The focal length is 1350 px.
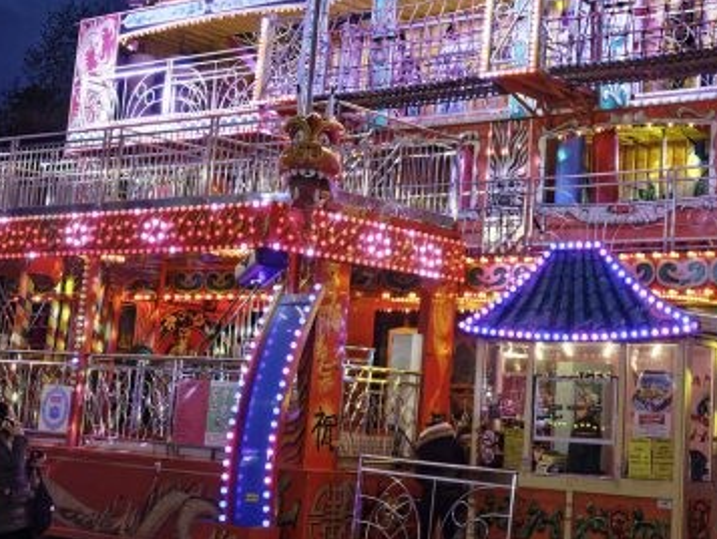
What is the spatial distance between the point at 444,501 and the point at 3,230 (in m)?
7.56

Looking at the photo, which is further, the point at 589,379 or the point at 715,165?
the point at 715,165

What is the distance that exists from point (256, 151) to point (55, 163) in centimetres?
303

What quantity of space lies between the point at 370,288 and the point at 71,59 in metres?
32.5

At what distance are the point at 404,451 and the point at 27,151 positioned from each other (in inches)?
280

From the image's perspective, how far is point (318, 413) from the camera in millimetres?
14757

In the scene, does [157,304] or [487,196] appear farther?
[157,304]

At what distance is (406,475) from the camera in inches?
540

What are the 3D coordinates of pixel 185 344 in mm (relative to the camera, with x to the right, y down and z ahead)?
(-2974, 1285, 24045)

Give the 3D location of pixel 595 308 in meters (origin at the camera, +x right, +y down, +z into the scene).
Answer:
(2.38, 0.40, 13.51)

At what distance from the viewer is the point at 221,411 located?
15.7 meters

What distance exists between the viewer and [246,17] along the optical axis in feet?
76.2

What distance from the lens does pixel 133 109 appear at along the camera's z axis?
24428 mm

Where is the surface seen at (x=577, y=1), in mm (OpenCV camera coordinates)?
(3074, -3773, 18635)

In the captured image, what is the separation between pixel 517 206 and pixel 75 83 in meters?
10.1

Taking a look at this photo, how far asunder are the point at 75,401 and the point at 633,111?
27.4 ft

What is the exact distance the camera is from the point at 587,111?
18874 millimetres

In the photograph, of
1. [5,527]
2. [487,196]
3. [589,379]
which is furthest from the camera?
[487,196]

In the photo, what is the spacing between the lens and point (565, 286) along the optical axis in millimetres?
13975

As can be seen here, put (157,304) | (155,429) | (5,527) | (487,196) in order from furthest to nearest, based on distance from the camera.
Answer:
(157,304)
(487,196)
(155,429)
(5,527)

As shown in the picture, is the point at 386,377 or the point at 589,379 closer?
the point at 589,379

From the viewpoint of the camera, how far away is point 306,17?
19804 mm

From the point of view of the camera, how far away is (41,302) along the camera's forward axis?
23227mm
